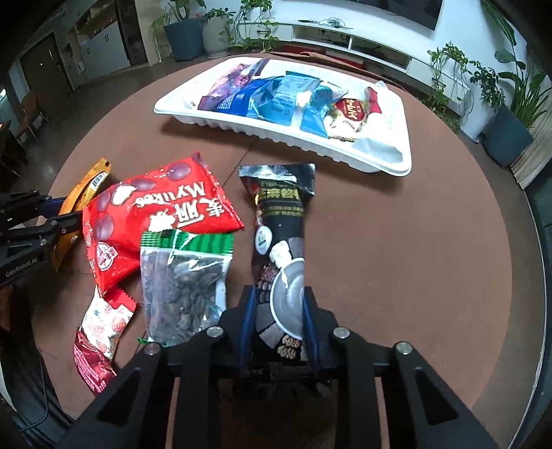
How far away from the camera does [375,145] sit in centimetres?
15.6

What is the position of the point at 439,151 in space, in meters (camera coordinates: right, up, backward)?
(0.232, 0.126, -0.215)

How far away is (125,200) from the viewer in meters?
0.113

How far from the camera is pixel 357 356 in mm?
62

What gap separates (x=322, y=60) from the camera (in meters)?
0.320

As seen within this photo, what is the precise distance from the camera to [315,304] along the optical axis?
9.7cm

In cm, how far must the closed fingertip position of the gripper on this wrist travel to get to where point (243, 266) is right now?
3.2

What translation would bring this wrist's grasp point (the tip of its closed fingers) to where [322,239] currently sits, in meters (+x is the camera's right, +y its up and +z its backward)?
(0.032, 0.037, -0.021)

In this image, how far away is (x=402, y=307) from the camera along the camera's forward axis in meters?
0.128

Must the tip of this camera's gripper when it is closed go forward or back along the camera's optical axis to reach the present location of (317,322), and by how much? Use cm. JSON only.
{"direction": "back", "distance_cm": 4.4}

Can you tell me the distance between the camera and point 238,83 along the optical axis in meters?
0.188

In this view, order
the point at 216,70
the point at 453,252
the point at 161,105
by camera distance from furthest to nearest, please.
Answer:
the point at 216,70
the point at 161,105
the point at 453,252

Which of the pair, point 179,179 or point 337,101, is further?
point 337,101

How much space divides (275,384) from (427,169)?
260 mm

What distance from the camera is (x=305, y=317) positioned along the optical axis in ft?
0.295

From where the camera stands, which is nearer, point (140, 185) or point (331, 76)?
point (140, 185)

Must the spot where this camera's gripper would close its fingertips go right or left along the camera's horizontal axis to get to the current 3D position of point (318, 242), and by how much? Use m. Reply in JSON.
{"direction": "right", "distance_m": 0.029}

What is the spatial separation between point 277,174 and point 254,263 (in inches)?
2.36

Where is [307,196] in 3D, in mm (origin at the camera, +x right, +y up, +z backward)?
(20, 28, -134)

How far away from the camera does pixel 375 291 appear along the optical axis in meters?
0.134

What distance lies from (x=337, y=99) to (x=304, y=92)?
0.052 meters

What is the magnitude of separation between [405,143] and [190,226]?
206 millimetres

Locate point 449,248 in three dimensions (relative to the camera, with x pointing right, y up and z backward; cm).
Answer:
(16.3, -0.8, -15.0)

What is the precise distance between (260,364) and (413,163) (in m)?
0.246

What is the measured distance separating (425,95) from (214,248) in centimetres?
220.3

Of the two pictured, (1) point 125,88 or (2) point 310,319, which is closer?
(2) point 310,319

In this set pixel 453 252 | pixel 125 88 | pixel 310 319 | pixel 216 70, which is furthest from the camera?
pixel 125 88
